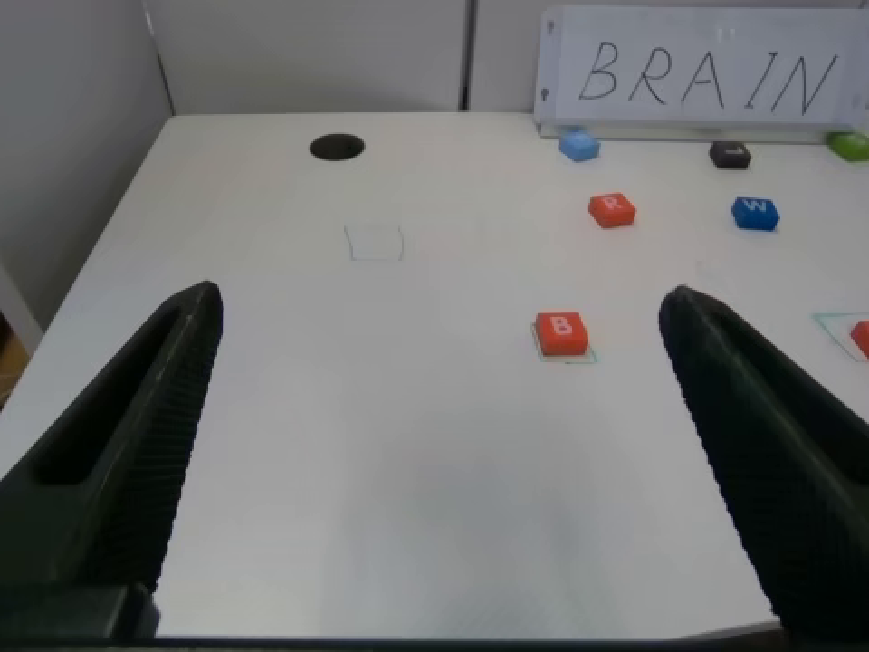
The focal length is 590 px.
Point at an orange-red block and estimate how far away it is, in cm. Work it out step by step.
Position in the image: (612, 210)
Opposite edges: (589, 210), (634, 210)
Apparent size = 634 - 589 = 45 px
Physical size ~ 3.8 cm
Depth = focal length * physical size / apparent size = 590 * 3.8 / 45 = 49.8 cm
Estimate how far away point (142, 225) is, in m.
0.525
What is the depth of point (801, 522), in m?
0.082
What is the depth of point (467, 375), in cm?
39.9
